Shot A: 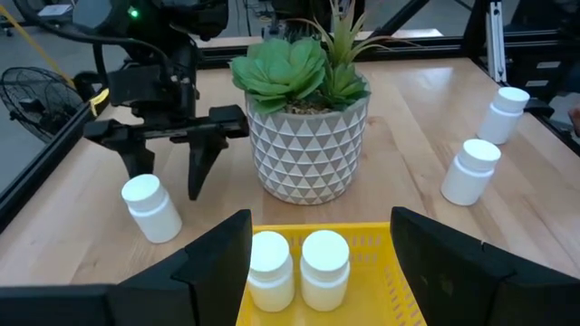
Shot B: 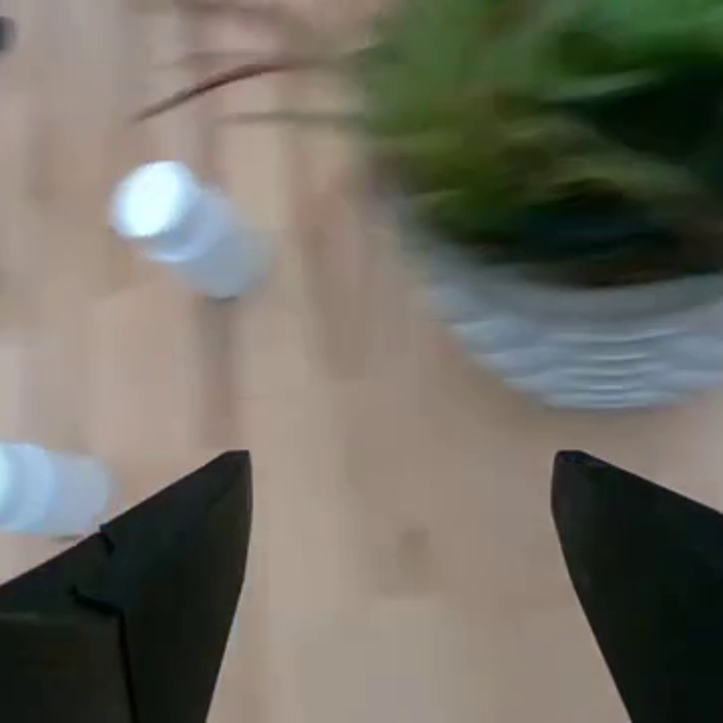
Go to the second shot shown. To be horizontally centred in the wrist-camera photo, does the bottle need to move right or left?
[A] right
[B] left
[A] right
